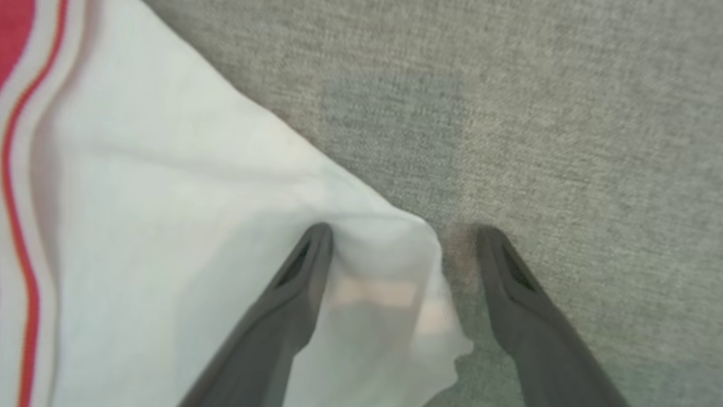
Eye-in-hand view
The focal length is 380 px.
### Need depth of the spot at (346, 54) from the camera. Measure in centimeters.
About 8.4 cm.

### How much distance separates the camera from the spot at (237, 11)? Measure in centimeters.
About 8.5 cm.

### What's the range from the camera to the spot at (475, 400)? Measure in centimeters.
About 9.5 cm.

### How far does the spot at (678, 61) lie from the point of view of this shot? Measure in centimeters.
About 7.4 cm.

### What's the depth of the spot at (643, 285) in this frame? Measure in centimeters.
About 8.4 cm.

### what is distance of the spot at (653, 279) to the camera
Measure in centimeters.
About 8.3 cm.

### how far apart the spot at (643, 285) and the spot at (237, 35)
Measure in centimeters.
About 11.0 cm.

